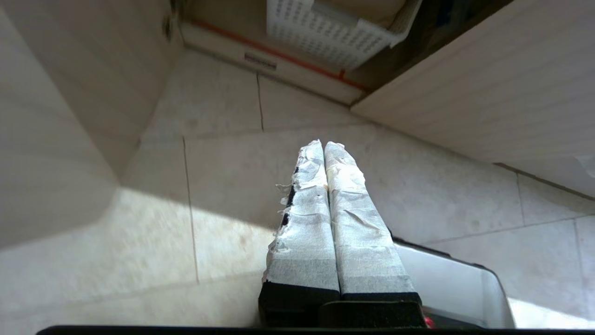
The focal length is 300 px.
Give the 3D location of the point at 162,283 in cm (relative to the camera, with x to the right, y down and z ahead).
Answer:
(-30.0, 24.8, 66.4)

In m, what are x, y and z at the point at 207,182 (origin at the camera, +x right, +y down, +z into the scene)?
(-0.208, 0.025, 0.692)

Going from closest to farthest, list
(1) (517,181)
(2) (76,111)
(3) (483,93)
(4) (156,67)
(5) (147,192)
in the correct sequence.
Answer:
(2) (76,111) < (3) (483,93) < (4) (156,67) < (5) (147,192) < (1) (517,181)

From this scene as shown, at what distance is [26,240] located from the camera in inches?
15.93

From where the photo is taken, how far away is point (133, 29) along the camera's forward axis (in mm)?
431

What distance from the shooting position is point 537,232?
858 millimetres

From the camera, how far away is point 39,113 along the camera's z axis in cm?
32.5

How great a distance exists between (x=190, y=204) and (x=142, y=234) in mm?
121

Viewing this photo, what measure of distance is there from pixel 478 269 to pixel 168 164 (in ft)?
2.183

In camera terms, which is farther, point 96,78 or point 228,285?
point 228,285

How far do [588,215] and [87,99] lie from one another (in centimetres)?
127.8

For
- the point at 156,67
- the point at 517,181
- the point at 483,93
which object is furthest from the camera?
the point at 517,181

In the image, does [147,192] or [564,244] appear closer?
[147,192]

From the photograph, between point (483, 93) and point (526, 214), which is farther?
point (526, 214)

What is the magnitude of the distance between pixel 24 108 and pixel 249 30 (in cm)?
44.4

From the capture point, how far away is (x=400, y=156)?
2.585ft

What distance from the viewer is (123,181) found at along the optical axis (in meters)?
0.658

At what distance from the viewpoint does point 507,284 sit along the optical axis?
0.835 meters

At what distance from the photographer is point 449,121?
1.962 feet

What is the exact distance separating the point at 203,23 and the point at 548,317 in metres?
1.196

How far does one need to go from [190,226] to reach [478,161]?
0.776 meters

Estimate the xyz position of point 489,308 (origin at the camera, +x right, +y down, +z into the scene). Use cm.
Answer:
(34.2, 24.5, 53.0)

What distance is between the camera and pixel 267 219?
71.5 centimetres
